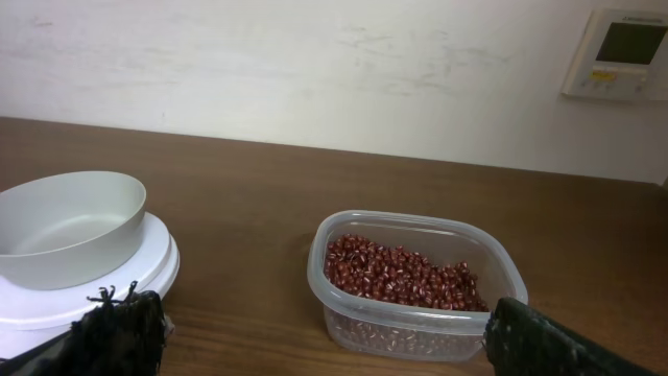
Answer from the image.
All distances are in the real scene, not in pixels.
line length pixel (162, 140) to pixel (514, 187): 61cm
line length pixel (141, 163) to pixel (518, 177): 63cm
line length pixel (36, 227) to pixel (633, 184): 86cm
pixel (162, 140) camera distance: 60cm
